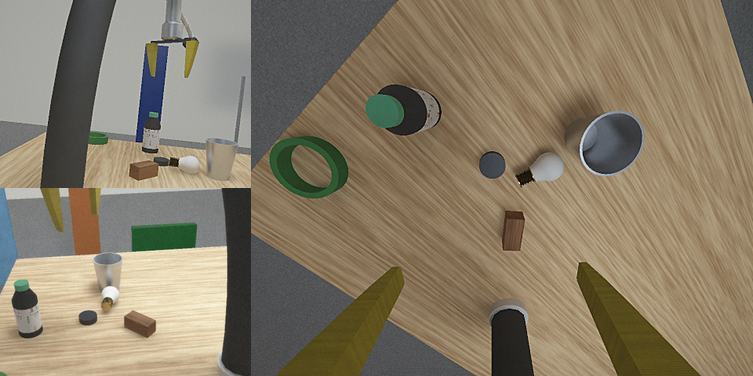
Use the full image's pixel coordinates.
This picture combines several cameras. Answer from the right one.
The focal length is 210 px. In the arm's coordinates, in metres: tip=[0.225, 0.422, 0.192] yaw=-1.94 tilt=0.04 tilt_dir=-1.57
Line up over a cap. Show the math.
Cap: pixel (492, 164)
Spot straight below the gripper: (490, 168)
Error right in the picture ≈ 0.002 m
Error up in the picture ≈ 0.005 m
Picture right, in the arm's axes = (cos(yaw), sin(yaw)) = (cos(-1.94), sin(-1.94)) = (-0.361, -0.933)
Picture up, in the arm's axes = (-sin(yaw), cos(yaw)) = (0.933, -0.361)
Move = error right × picture right + error up × picture up = 0.002 × (-0.361, -0.933) + 0.005 × (0.933, -0.361) = (0.004, -0.004) m
Goal = tip + move = (0.225, 0.422) + (0.004, -0.004) = (0.229, 0.418) m
Distance to move = √(0.004² + (-0.004)²) = 0.006 m
Already lined up (within 0.02 m)? 0.006 < 0.02, so yes
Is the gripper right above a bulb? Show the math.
Bulb: pixel (543, 169)
Spot straight below the gripper: (490, 168)
Error right in the picture ≈ 0.080 m
Error up in the picture ≈ 0.002 m
Picture right, in the arm's axes = (cos(yaw), sin(yaw)) = (cos(-1.94), sin(-1.94)) = (-0.361, -0.933)
Picture up, in the arm's axes = (-sin(yaw), cos(yaw)) = (0.933, -0.361)
Move = error right × picture right + error up × picture up = 0.080 × (-0.361, -0.933) + 0.002 × (0.933, -0.361) = (-0.027, -0.075) m
Goal = tip + move = (0.225, 0.422) + (-0.027, -0.075) = (0.198, 0.347) m
Distance to move = √((-0.027)² + (-0.075)²) = 0.080 m
Lined up (within 0.02 m)? 0.080 ≥ 0.02, so no
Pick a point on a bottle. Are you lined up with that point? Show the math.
Bottle: pixel (403, 109)
Spot straight below the gripper: (490, 168)
Error right in the picture ≈ -0.084 m
Error up in the picture ≈ 0.091 m
Picture right, in the arm's axes = (cos(yaw), sin(yaw)) = (cos(-1.94), sin(-1.94)) = (-0.361, -0.933)
Picture up, in the arm's axes = (-sin(yaw), cos(yaw)) = (0.933, -0.361)
Move = error right × picture right + error up × picture up = -0.084 × (-0.361, -0.933) + 0.091 × (0.933, -0.361) = (0.115, 0.046) m
Goal = tip + move = (0.225, 0.422) + (0.115, 0.046) = (0.340, 0.468) m
Distance to move = √(0.115² + 0.046²) = 0.124 m
Lined up (within 0.02 m)? 0.124 ≥ 0.02, so no
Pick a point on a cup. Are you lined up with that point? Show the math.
Cup: pixel (606, 141)
Spot straight below the gripper: (490, 168)
Error right in the picture ≈ 0.179 m
Error up in the picture ≈ 0.040 m
Picture right, in the arm's axes = (cos(yaw), sin(yaw)) = (cos(-1.94), sin(-1.94)) = (-0.361, -0.933)
Picture up, in the arm's axes = (-sin(yaw), cos(yaw)) = (0.933, -0.361)
Move = error right × picture right + error up × picture up = 0.179 × (-0.361, -0.933) + 0.040 × (0.933, -0.361) = (-0.027, -0.181) m
Goal = tip + move = (0.225, 0.422) + (-0.027, -0.181) = (0.198, 0.241) m
Distance to move = √((-0.027)² + (-0.181)²) = 0.183 m
Lined up (within 0.02 m)? 0.183 ≥ 0.02, so no
